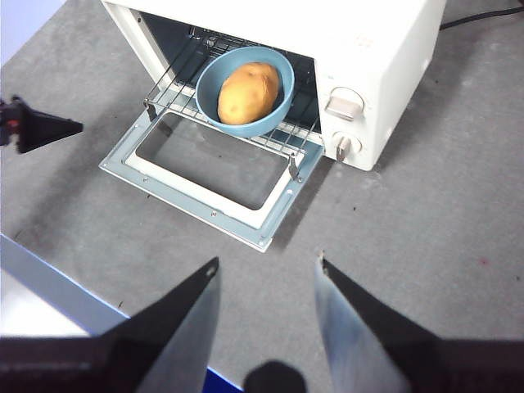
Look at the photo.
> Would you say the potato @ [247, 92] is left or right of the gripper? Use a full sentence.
Aligning the TCP with the potato @ [247, 92] requires a shift to the left.
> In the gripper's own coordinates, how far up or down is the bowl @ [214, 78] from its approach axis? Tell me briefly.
Move 4.3 centimeters up.
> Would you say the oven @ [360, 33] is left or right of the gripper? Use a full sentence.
Aligning the TCP with the oven @ [360, 33] requires a shift to the right.
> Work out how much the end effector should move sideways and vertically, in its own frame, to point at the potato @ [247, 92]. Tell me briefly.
It's 2.2 centimeters to the left and 3.2 centimeters up.
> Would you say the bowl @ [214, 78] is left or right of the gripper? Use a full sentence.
Aligning the TCP with the bowl @ [214, 78] requires a shift to the left.
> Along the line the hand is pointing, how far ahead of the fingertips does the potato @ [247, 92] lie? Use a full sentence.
In the gripper's forward direction, the gap from the tips to the potato @ [247, 92] measures 29.7 centimeters.
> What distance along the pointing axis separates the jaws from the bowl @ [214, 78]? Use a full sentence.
To be level with the bowl @ [214, 78], the gripper must still advance 34.8 centimeters.
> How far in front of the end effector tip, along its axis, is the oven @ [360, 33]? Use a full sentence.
The forward offset of the oven @ [360, 33] from the gripper's fingertips along the tool axis is 25.7 centimeters.
